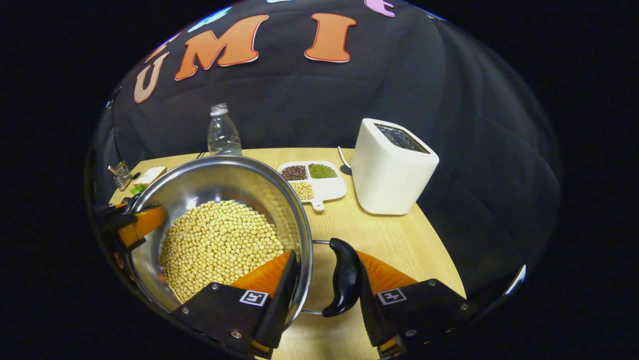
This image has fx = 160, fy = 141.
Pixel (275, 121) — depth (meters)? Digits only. 0.575
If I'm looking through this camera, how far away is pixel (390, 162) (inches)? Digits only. 9.8
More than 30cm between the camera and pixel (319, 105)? Yes.
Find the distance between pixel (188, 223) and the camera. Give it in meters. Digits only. 0.184
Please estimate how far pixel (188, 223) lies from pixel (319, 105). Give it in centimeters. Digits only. 59.8
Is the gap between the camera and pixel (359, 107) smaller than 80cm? Yes.
